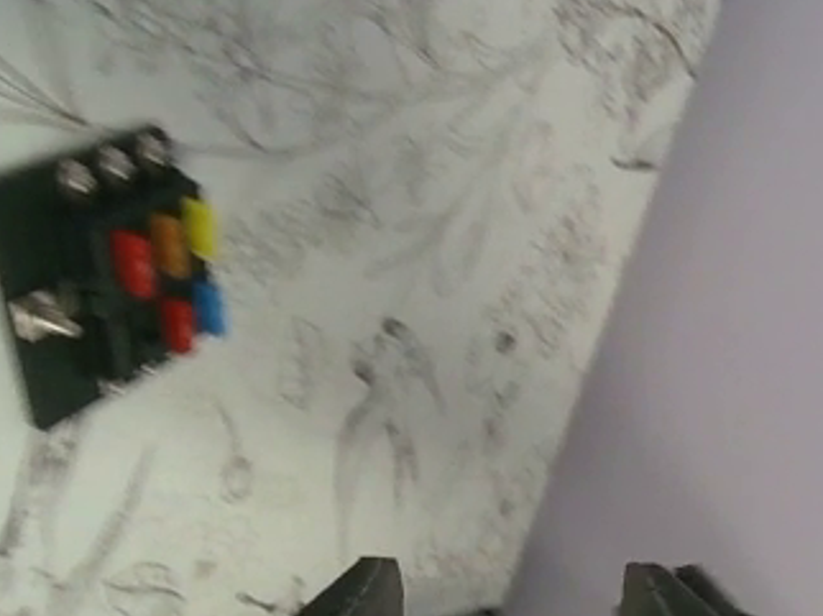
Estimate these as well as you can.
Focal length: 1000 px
Q1. Is the gripper more to the left than the blue fuse @ 208,300 is?
A1. no

Q2. Side offset from my fingertips to the yellow fuse @ 198,213, in inches? Answer in a sentence.
A2. It comes to 3.9 inches to the left.

Q3. Operator check: the red fuse @ 136,261 left or right of TCP? Tell me briefly.
A3. left

